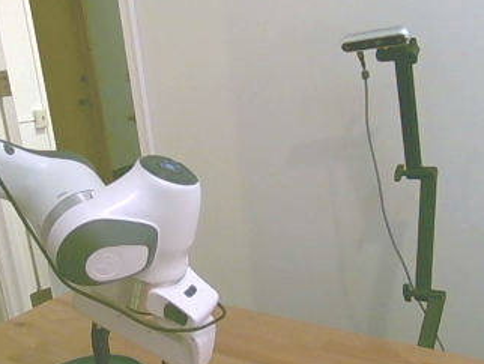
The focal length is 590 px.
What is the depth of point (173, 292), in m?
0.694
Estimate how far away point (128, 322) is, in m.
0.754
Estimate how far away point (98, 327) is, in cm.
79.6
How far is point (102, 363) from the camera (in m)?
0.820
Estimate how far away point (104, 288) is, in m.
0.751
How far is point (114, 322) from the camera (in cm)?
76.6
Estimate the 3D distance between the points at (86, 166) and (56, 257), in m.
0.135
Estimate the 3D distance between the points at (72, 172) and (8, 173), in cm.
6.9
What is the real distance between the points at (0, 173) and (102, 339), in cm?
28.3
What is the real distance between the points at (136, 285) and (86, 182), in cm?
13.2
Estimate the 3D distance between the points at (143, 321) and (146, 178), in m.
0.210
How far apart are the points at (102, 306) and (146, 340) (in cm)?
7.2
